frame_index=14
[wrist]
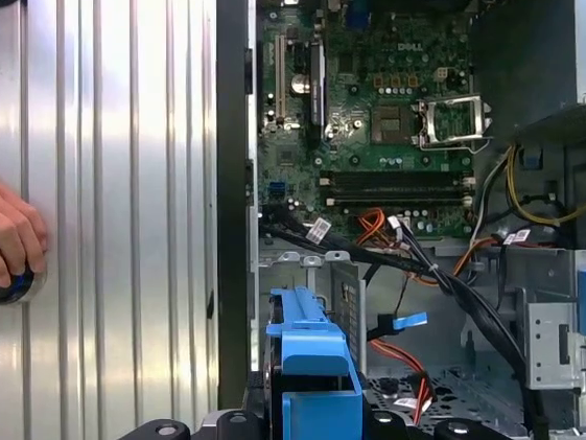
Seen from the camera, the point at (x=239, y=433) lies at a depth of 10 cm.
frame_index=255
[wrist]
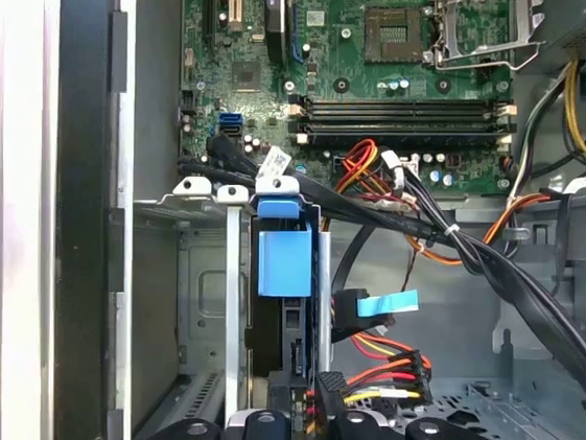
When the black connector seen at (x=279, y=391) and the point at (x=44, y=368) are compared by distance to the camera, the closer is the black connector seen at (x=279, y=391).
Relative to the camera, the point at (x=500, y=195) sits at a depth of 32 cm.
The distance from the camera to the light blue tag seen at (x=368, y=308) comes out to 15 cm.
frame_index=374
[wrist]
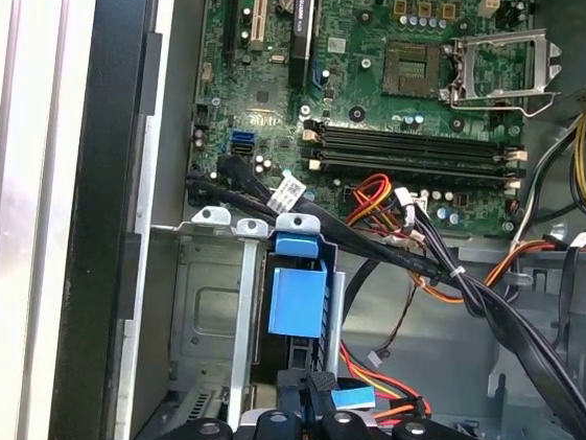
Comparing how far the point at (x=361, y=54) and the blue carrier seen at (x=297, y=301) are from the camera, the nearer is the blue carrier seen at (x=297, y=301).
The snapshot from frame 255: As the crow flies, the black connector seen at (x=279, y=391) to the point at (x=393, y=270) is 20 cm.
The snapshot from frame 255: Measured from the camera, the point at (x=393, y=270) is 32 cm away.
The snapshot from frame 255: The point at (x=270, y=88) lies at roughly 31 cm from the camera.
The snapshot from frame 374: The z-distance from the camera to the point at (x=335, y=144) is 30 cm.
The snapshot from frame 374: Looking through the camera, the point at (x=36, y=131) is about 32 cm away.
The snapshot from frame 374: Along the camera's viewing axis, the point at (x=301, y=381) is 16 cm out.
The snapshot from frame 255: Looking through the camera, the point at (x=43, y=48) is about 33 cm away.
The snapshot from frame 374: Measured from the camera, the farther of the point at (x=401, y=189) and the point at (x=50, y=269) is the point at (x=50, y=269).
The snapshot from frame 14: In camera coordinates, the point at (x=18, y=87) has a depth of 44 cm.
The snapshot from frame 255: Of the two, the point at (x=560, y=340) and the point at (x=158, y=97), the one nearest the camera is the point at (x=560, y=340).
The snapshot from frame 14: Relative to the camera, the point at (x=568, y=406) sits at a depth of 30 cm.
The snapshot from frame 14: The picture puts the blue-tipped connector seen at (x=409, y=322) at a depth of 28 cm.
